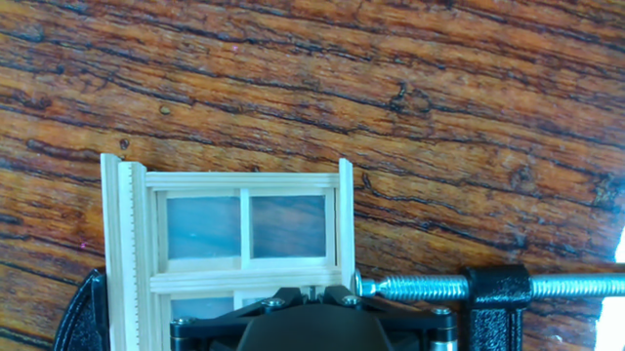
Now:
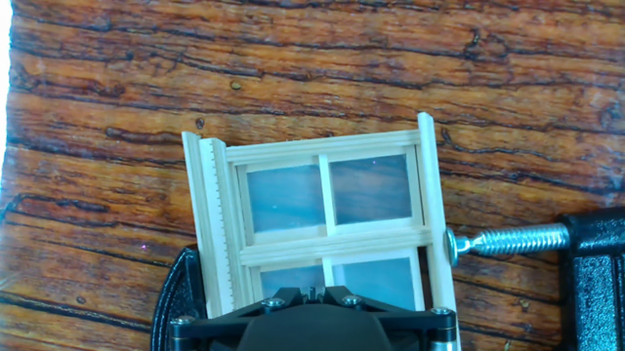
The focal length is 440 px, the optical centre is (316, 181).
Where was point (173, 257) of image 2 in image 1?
[83, 277]
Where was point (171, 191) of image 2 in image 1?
[87, 209]
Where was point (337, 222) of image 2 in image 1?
[253, 256]
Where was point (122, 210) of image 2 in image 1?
[36, 224]
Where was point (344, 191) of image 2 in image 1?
[264, 225]
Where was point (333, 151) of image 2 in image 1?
[255, 186]
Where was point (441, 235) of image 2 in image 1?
[350, 277]
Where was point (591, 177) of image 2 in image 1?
[497, 233]
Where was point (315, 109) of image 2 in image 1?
[243, 142]
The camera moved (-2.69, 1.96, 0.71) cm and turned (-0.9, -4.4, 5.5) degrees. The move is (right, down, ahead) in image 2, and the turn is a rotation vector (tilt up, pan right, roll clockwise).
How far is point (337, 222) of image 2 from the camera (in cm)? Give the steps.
Match in image 1: (253, 256)
Lens distortion: small
With the camera's turn undone = (253, 256) rotated by (0.9, 4.4, -5.5) degrees = (294, 252)
Shift in x = 294 - 337 = -43 px
Pixels from centre = 294 - 316 = -22 px
Depth = (focal length × move right - pixels from centre × move ahead) / shift = (440 × (-2.69) - (-22) × 0.71) / (-43) = (-1183.6 - (-15.62)) / (-43) = -1167.98 / (-43) = 27.2 cm
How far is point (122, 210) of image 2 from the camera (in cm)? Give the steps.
Match in image 1: (36, 224)
Lens distortion: small
With the camera's turn undone = (36, 224) rotated by (0.9, 4.4, -5.5) degrees = (86, 239)
Shift in x = 86 - 122 = -36 px
Pixels from centre = 86 - 316 = -230 px
Depth = (focal length × move right - pixels from centre × move ahead) / shift = (440 × (-2.69) - (-230) × 0.71) / (-36) = (-1183.6 - (-163.3)) / (-36) = -1020.3 / (-36) = 28.3 cm
